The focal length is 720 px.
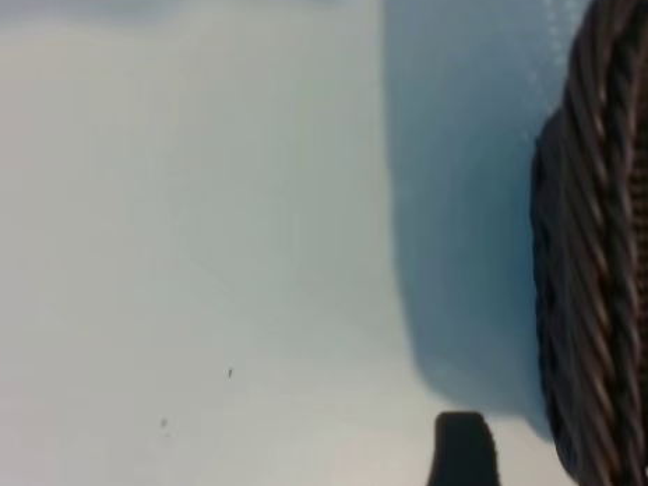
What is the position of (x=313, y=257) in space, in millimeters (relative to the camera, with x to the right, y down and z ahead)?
(-4, 5, 266)

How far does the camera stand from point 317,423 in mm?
273

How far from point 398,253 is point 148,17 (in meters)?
0.121

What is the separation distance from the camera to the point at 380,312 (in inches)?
10.73

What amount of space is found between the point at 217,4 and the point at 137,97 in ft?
0.138

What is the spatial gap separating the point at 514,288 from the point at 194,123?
13.6 cm

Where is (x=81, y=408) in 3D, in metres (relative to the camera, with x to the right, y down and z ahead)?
(-0.083, 0.057, 0.258)

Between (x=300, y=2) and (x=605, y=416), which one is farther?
(x=300, y=2)

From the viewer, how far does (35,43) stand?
243 millimetres

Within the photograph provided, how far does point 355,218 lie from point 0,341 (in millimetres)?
127

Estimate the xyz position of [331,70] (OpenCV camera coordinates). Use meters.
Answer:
(0.003, -0.062, 0.260)

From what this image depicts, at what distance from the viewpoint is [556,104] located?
27.6cm

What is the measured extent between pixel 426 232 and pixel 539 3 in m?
0.098

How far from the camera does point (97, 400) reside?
25.8 centimetres

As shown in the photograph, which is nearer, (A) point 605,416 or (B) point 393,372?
(A) point 605,416

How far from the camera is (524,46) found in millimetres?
272

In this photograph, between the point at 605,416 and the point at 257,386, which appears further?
the point at 257,386

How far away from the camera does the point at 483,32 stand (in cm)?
26.8

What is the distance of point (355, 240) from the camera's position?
0.268 metres

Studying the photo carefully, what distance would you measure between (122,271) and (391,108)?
0.112 meters

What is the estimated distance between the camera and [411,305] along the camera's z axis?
0.900 feet
